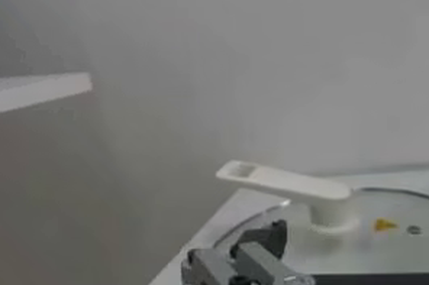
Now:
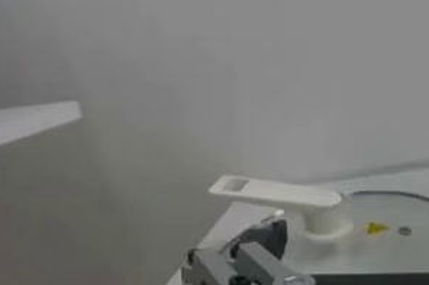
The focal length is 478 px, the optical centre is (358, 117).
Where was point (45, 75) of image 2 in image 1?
[58, 48]
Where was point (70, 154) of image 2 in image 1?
[77, 128]
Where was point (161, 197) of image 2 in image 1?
[165, 179]
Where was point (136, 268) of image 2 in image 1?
[135, 249]
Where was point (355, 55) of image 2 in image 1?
[372, 49]
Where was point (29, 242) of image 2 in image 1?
[30, 214]
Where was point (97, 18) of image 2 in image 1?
out of view
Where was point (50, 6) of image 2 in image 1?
out of view
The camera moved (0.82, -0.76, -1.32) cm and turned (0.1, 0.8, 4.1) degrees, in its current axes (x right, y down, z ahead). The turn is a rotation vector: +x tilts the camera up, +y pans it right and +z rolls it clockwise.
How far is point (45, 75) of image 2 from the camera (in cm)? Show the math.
Match in image 1: (58, 48)
Lens distortion: small
Without the rotation = (58, 48) rotated by (-0.1, -0.8, -4.1) degrees = (44, 70)
Disparity in y = 70 - 75 = -5 px, too small to triangulate
Depth by eye ≈ 72.9 cm
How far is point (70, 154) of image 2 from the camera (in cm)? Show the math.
Match in image 1: (77, 128)
Lens distortion: small
Without the rotation = (77, 128) rotated by (-0.1, -0.8, -4.1) degrees = (69, 149)
Disparity in y = 149 - 154 = -5 px, too small to triangulate
Depth by eye ≈ 76.6 cm
